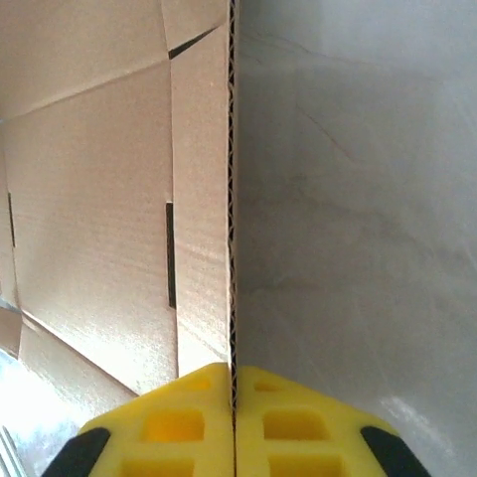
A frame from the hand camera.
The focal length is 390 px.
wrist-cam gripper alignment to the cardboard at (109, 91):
left 5 cm; up 6 cm
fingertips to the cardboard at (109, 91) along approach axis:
12 cm
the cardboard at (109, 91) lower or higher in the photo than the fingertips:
higher
